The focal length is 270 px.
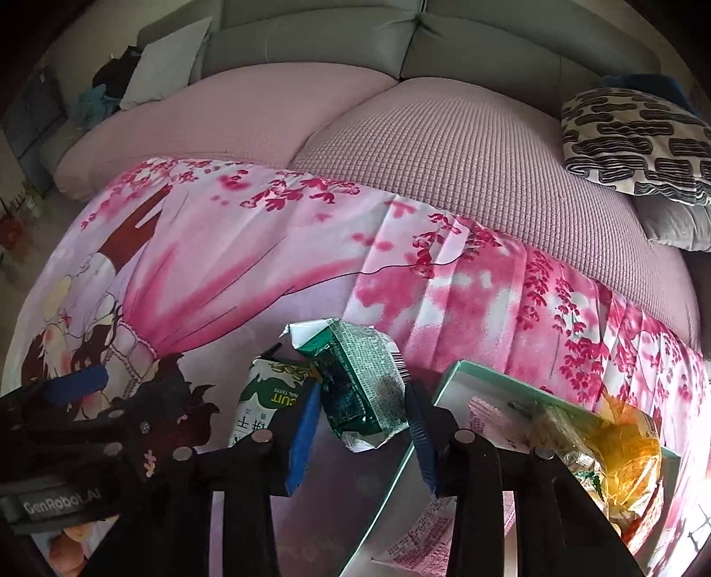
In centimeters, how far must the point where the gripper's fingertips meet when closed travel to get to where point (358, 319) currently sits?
5.5

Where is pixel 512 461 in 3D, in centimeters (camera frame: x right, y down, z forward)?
(4.8, 4.7, 6.8)

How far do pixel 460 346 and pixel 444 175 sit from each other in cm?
18.8

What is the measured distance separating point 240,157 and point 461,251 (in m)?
0.308

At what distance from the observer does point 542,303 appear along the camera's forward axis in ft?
0.597

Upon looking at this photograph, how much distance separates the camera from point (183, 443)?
13.4 cm

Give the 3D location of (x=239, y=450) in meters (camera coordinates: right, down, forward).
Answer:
(-0.037, 0.042, 0.070)

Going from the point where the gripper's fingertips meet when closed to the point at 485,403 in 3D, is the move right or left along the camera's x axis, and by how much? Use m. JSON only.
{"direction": "right", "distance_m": 0.066}

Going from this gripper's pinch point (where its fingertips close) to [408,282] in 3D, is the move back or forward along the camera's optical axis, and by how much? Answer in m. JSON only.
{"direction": "forward", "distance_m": 0.059}

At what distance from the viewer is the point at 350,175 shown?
10.51 inches

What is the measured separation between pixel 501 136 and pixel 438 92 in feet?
0.713

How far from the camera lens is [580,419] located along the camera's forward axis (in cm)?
11.8

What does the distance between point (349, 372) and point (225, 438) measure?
0.315ft

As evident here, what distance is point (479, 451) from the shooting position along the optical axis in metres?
0.068

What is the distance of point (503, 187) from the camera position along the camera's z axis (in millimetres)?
242

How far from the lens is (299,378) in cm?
13.5

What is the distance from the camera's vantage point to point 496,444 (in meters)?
0.110

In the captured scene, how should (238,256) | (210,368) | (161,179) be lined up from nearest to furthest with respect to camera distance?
1. (210,368)
2. (238,256)
3. (161,179)

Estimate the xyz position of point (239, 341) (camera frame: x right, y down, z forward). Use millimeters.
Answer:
(-79, 18, 167)

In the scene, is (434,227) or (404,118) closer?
(434,227)

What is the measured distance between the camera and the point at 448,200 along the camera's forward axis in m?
0.241

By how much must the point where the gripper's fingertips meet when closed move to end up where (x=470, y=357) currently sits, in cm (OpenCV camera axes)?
(6.9, -0.8, 3.4)

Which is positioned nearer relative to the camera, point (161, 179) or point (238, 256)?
point (238, 256)

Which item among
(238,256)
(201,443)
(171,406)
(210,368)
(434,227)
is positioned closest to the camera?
(171,406)

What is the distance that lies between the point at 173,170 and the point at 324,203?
231 millimetres
